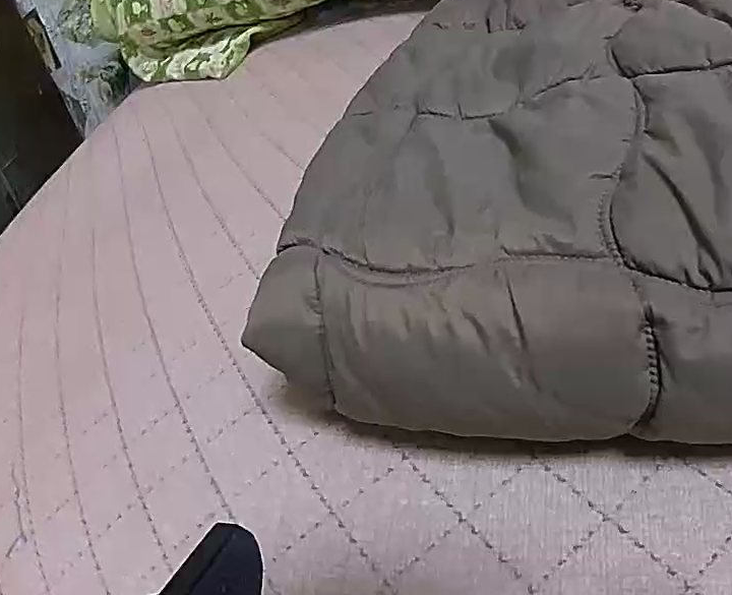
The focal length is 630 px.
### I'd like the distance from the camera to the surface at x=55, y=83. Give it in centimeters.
Approximately 100.3 cm.

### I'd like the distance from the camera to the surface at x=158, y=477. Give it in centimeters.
Approximately 26.1 cm.

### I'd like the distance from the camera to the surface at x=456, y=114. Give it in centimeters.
Approximately 24.5 cm.

